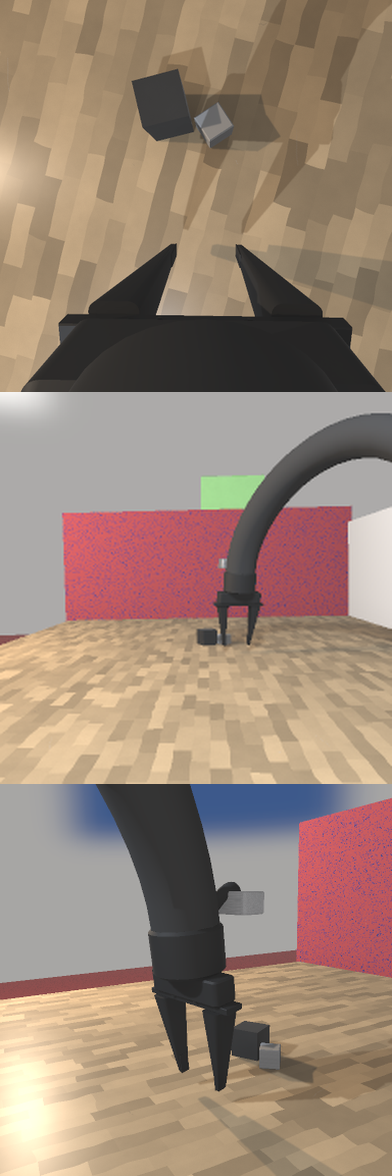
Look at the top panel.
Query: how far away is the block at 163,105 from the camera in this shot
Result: 153 mm.
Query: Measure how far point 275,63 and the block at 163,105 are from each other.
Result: 121 mm.
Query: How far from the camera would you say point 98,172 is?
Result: 198 mm.
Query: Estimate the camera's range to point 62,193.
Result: 201 mm.
